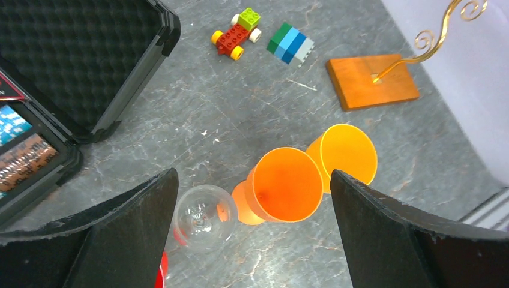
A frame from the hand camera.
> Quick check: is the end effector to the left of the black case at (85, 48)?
no
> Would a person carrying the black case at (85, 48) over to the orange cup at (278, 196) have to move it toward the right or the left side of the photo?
right
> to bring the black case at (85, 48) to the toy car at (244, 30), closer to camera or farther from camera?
farther
